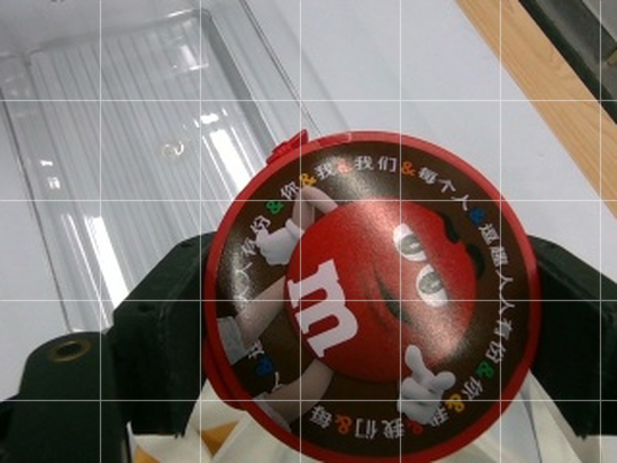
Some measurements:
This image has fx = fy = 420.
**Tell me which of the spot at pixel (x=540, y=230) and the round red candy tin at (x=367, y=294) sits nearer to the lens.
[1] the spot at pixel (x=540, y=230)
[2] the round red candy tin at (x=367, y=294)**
[2] the round red candy tin at (x=367, y=294)

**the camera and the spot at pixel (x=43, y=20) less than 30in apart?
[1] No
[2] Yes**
[2] Yes

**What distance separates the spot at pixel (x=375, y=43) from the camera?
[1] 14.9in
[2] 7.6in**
[1] 14.9in

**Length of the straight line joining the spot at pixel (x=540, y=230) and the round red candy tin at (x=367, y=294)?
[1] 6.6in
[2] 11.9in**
[2] 11.9in

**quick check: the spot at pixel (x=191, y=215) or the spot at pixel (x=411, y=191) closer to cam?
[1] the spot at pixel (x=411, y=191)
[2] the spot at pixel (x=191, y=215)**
[1] the spot at pixel (x=411, y=191)

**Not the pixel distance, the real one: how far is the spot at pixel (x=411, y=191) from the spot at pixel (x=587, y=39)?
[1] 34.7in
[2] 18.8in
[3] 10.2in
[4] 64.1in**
[4] 64.1in

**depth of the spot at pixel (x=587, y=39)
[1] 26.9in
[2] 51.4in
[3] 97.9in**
[2] 51.4in

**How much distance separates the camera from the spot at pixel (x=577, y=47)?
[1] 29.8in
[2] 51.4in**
[2] 51.4in

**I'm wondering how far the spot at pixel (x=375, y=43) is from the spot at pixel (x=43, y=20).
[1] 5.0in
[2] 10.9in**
[2] 10.9in

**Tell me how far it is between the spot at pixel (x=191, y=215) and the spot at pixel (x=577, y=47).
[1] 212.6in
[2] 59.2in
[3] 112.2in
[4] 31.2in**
[2] 59.2in

